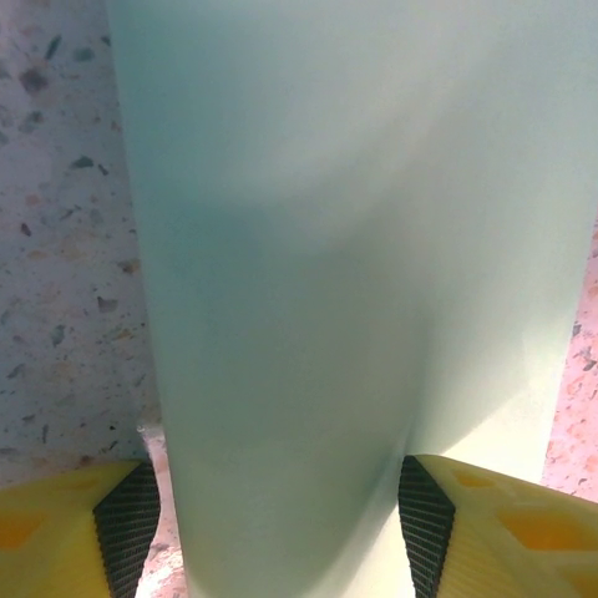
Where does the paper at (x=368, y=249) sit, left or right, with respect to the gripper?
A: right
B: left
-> A
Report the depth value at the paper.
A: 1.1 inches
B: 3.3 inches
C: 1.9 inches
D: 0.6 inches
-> B
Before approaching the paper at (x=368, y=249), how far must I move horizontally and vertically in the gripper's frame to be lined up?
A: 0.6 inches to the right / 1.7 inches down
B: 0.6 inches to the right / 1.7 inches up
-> B
